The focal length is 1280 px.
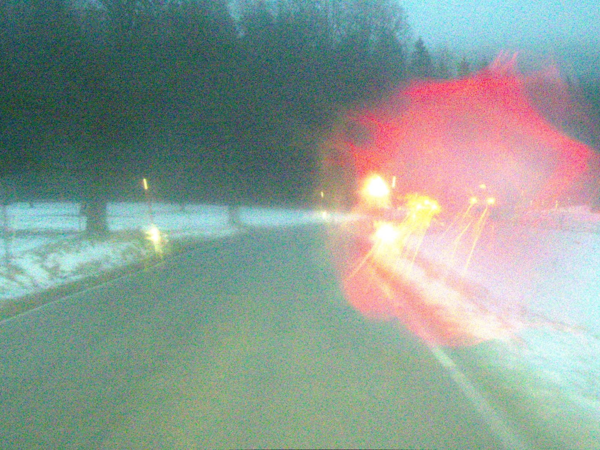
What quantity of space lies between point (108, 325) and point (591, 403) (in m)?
7.08

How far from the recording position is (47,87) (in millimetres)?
44055

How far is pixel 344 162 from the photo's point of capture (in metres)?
56.6

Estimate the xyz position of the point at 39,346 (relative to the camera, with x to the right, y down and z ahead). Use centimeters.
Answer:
(-266, 123, 1316)

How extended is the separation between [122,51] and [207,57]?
3.31 meters

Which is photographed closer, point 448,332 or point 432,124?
point 448,332

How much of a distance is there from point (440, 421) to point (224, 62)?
1397 inches

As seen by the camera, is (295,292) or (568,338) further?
(295,292)

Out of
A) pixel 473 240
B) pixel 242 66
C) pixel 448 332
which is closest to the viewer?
pixel 448 332

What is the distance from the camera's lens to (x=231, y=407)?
9.38m

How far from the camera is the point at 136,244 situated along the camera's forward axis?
3789cm

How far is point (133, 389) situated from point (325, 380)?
1.63 metres

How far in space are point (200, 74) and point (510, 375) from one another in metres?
34.3

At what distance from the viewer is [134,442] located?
8.06 m

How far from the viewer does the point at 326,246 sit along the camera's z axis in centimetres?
5688

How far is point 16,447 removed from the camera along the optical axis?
793cm

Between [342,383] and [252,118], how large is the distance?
218 feet

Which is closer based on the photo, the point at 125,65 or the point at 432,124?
the point at 125,65

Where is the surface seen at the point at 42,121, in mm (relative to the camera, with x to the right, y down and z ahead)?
(-8315, -3335, 41631)

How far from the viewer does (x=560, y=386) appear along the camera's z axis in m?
11.1

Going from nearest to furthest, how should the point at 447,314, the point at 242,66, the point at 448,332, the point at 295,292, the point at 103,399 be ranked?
the point at 103,399 → the point at 448,332 → the point at 447,314 → the point at 295,292 → the point at 242,66

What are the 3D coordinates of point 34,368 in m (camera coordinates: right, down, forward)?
(-2.37, 1.27, 11.49)

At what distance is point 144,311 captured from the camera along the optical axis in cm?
1696
